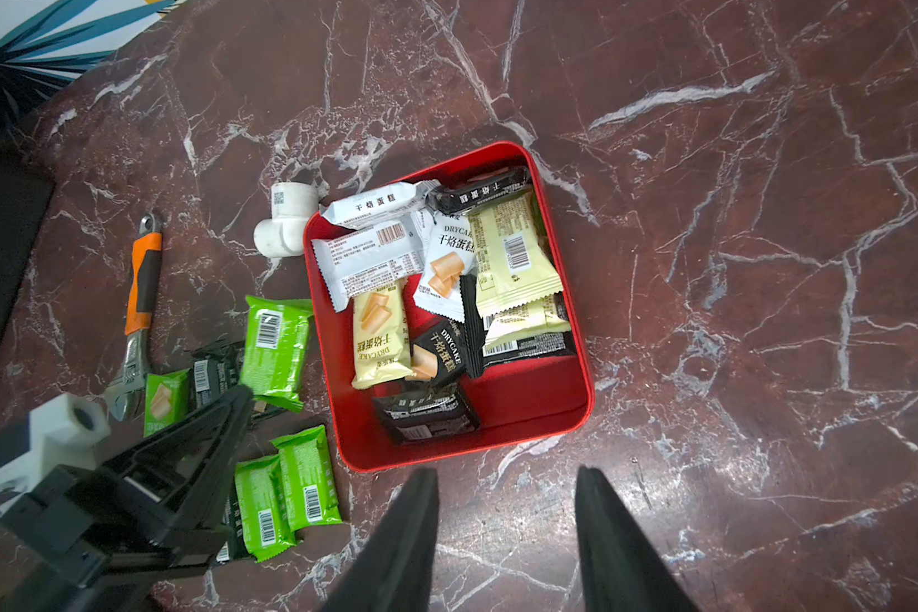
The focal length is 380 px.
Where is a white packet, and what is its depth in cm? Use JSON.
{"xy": [448, 256], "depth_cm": 28.4}
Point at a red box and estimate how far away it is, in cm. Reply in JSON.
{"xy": [530, 397], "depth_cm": 29.2}
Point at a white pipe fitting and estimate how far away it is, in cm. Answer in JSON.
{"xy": [296, 202], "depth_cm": 32.7}
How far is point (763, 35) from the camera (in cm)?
27.3
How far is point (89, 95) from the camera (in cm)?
45.4
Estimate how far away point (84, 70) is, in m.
0.47
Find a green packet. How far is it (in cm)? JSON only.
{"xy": [307, 478], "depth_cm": 32.5}
